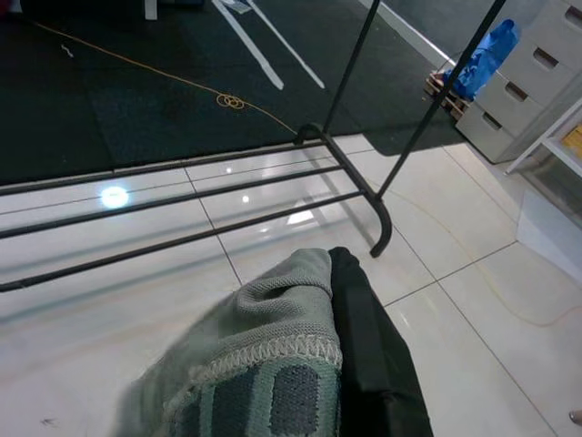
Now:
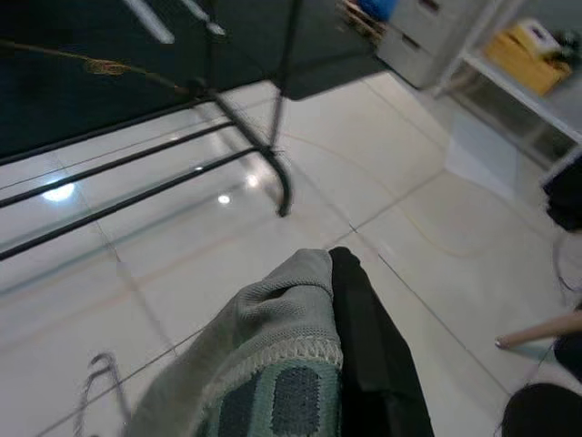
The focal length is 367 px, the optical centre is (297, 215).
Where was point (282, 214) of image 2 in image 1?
[374, 255]
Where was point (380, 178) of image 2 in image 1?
[459, 238]
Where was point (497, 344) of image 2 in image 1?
[571, 417]
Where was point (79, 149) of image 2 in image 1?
[207, 167]
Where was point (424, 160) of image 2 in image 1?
[498, 229]
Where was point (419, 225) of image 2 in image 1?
[494, 288]
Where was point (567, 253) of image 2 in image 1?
out of view
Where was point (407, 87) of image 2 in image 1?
[482, 160]
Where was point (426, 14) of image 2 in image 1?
[512, 99]
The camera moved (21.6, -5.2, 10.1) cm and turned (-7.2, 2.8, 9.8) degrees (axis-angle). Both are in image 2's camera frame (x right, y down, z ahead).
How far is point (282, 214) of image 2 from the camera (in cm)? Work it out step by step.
In image 1: (374, 255)
Lens distortion: small
Without the rotation = (374, 255) rotated by (7.2, -2.8, -9.8) degrees = (357, 197)
Disparity in x = 357 - 282 = 75 px
Pixels from centre = 357 - 297 = 60 px
Depth = (focal length * move right - pixels from centre * move ahead) / disparity = (367 * 21.6 - 60 * 10.1) / 75 = (7927.2 - 606) / 75 = 7321.2 / 75 = 97.6 cm
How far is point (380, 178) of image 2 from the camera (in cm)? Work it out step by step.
In image 1: (459, 238)
Lens distortion: small
Without the rotation = (459, 238) rotated by (7.2, -2.8, -9.8) degrees = (436, 166)
Disparity in x = 436 - 380 = 56 px
Pixels from centre = 436 - 297 = 139 px
Depth = (focal length * move right - pixels from centre * move ahead) / disparity = (367 * 21.6 - 139 * 10.1) / 56 = (7927.2 - 1403.9) / 56 = 6523.3 / 56 = 116.5 cm
